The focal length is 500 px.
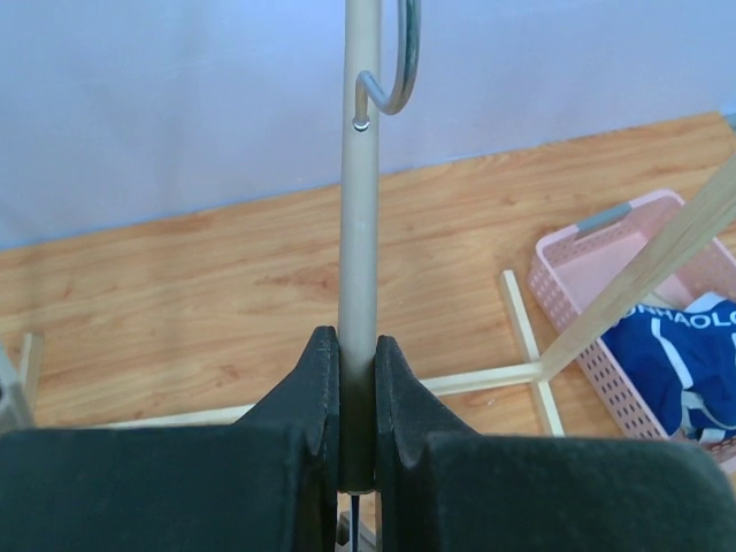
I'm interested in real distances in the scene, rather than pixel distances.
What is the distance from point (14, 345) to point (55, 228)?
16.0 centimetres

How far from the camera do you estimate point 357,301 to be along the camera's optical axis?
0.126m

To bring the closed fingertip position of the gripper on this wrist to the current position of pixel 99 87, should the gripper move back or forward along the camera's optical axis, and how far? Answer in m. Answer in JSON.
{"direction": "forward", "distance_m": 0.344}

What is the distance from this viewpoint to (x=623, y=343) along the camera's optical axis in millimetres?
544

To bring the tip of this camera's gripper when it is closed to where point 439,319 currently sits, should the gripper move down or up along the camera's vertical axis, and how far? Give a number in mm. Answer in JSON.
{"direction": "down", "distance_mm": 34}

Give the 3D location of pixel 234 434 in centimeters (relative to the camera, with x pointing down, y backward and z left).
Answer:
(1.1, -3.4, 0.9)

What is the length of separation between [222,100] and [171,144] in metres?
0.088

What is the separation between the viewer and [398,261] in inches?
26.07

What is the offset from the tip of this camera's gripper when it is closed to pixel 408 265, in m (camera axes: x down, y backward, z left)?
(-0.034, -0.511, -0.055)

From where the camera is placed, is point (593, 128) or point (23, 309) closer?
point (23, 309)

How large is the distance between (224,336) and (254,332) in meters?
0.037

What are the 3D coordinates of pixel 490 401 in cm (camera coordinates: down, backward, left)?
(14.7, -57.9, -14.3)

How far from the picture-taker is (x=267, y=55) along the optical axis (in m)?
0.508

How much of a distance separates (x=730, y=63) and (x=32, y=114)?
89.0 cm

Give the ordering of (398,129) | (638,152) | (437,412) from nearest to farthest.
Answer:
(437,412) < (398,129) < (638,152)

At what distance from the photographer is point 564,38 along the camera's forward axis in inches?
23.02

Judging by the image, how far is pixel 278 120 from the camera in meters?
0.589

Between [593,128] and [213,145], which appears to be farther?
[593,128]

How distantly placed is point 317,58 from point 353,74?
0.434 m

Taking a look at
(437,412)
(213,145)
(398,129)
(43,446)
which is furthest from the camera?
(398,129)

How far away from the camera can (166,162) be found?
60.1 cm

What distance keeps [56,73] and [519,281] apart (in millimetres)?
563

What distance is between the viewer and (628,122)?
76.2 cm

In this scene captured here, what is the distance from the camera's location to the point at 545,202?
2.323 ft

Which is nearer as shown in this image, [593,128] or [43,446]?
[43,446]

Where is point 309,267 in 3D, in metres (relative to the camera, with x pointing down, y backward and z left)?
(-0.011, -0.657, 0.077)

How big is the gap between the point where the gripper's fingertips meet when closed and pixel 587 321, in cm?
34.3
